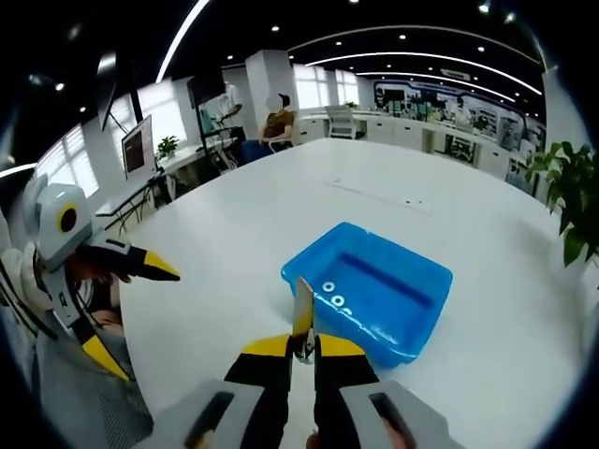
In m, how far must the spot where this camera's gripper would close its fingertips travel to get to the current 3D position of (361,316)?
0.111

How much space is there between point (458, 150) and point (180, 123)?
18.652 feet

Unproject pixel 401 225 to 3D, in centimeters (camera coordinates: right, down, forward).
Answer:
(18.4, -2.1, 33.6)

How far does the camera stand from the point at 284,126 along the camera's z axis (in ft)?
6.419

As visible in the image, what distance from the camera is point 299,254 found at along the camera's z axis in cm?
23.3

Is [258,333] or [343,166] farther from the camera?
[343,166]

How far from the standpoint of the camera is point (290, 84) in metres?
3.350

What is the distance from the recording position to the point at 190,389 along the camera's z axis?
149 millimetres

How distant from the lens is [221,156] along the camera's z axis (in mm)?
2045

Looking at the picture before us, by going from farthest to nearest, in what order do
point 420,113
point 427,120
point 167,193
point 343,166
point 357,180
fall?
point 420,113, point 427,120, point 167,193, point 343,166, point 357,180

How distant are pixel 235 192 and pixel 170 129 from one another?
3951 mm

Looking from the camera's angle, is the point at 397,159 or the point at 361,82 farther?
the point at 361,82

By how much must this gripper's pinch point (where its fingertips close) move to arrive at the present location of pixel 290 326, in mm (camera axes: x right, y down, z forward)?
(-17, 44, 90)

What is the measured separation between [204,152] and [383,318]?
6.474 ft

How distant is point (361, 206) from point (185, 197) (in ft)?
1.920

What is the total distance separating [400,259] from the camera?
223mm

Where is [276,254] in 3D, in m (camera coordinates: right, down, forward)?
(-0.041, 0.029, 0.318)

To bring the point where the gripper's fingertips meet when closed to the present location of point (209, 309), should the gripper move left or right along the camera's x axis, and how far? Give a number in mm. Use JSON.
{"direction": "left", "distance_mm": 135}

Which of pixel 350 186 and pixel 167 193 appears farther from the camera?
pixel 167 193

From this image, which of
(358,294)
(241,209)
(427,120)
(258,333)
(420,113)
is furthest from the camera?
(420,113)

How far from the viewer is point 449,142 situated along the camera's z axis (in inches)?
111.17

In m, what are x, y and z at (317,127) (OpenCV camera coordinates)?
(0.235, -1.643, 2.641)

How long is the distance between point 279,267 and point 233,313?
99 mm

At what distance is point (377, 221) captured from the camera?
13.99 inches

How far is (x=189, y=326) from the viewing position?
22.0cm

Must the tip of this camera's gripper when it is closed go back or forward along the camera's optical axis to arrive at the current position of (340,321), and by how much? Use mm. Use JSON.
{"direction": "forward", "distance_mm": 57}

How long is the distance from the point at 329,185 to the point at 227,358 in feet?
1.459
